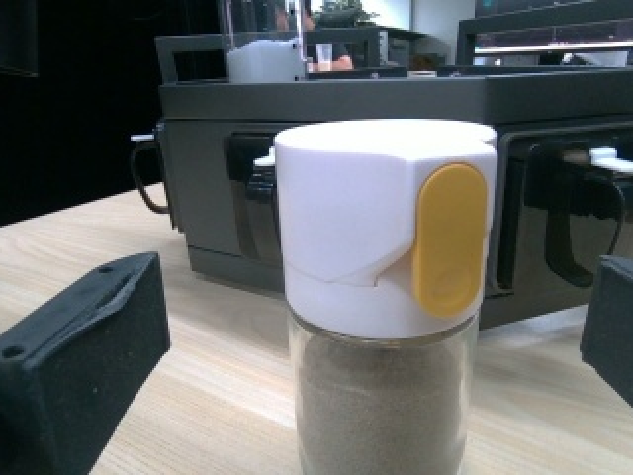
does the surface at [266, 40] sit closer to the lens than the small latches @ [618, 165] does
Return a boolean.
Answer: False
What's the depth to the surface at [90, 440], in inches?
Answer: 2.6in.
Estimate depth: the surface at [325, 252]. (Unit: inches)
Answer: 4.2in.
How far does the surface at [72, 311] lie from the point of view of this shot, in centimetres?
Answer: 6.7cm.
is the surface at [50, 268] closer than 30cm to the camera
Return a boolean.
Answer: False
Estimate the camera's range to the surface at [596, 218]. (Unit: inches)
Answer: 8.1in.
